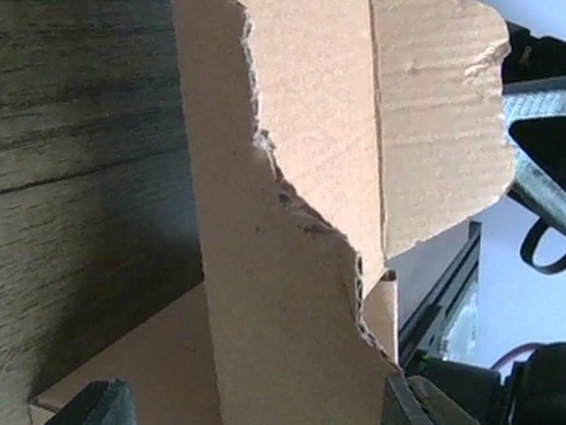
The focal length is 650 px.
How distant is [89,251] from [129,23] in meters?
0.065

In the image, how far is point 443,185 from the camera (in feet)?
0.659

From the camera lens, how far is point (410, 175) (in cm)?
20.1

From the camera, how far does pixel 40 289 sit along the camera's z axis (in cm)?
16.1

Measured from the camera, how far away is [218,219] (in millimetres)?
115

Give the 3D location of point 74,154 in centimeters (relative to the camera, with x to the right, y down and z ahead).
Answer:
(-5.5, -1.5, 16.6)

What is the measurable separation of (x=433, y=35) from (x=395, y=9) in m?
0.014

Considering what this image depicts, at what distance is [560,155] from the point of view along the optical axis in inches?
9.83

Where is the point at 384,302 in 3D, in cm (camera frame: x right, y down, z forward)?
(3.2, 2.8, 20.9)

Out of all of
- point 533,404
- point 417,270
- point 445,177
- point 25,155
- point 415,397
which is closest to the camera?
point 415,397

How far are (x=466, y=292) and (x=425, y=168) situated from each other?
51.8cm

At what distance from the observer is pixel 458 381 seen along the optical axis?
0.454 metres

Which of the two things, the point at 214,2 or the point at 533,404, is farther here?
the point at 533,404

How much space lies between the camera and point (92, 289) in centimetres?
17.8

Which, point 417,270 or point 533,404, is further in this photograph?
point 417,270

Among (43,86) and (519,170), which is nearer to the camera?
(43,86)

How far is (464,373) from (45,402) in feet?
1.167

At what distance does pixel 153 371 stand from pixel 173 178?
64mm

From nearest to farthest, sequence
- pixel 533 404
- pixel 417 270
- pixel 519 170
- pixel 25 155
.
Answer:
pixel 25 155 → pixel 519 170 → pixel 533 404 → pixel 417 270

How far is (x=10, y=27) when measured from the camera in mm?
143

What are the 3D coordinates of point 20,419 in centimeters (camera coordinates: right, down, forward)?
(-6.6, 5.2, 16.0)

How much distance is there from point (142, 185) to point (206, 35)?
0.095 metres

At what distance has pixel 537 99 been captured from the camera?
224mm
